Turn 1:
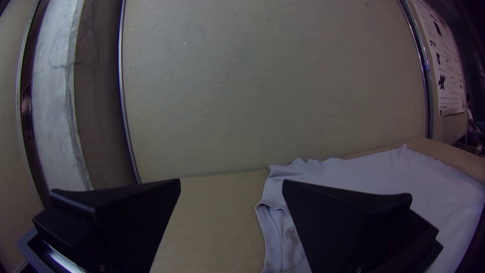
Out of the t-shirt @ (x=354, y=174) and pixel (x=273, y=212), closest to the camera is pixel (x=273, y=212).
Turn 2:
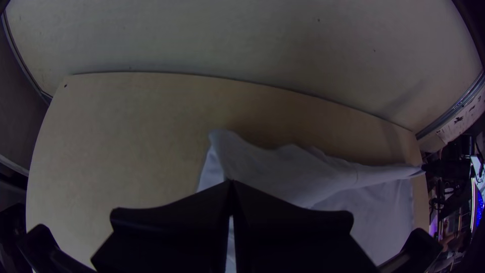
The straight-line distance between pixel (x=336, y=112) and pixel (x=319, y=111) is 5.8 centimetres.
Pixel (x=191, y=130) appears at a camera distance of 23.4 centimetres.
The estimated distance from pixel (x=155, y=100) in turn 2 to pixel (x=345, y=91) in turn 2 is 37.7 centimetres.
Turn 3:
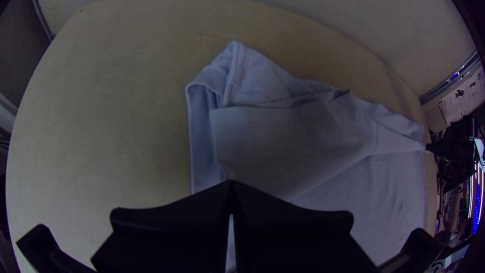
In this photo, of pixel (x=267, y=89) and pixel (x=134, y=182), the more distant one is pixel (x=267, y=89).
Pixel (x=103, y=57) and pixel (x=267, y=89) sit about 19.8 centimetres from each other.
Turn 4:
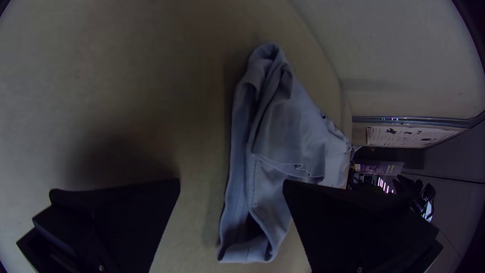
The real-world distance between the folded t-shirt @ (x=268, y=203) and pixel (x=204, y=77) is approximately 12.5 centimetres.
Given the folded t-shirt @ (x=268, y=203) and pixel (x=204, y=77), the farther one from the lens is the folded t-shirt @ (x=268, y=203).
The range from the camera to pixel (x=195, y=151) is 12.9 centimetres.
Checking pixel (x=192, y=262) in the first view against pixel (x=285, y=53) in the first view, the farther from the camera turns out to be pixel (x=285, y=53) in the first view.
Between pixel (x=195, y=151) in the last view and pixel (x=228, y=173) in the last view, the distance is 4.0 centimetres.
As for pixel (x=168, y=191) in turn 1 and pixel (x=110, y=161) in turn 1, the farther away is pixel (x=110, y=161) in turn 1.
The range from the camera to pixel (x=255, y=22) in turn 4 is 17.5 centimetres.
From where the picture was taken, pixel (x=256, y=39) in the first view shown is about 51.2 centimetres away.
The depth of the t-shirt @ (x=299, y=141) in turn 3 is 15.7 centimetres.
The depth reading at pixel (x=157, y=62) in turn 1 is 53.9 centimetres.
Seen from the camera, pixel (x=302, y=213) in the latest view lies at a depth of 7.9 centimetres.
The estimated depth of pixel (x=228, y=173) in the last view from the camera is 15.3 centimetres.
